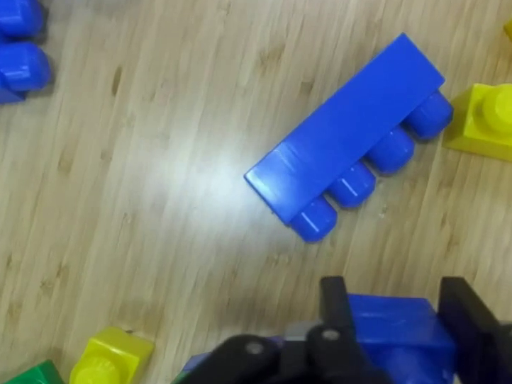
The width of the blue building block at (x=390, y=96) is 2.2 in.
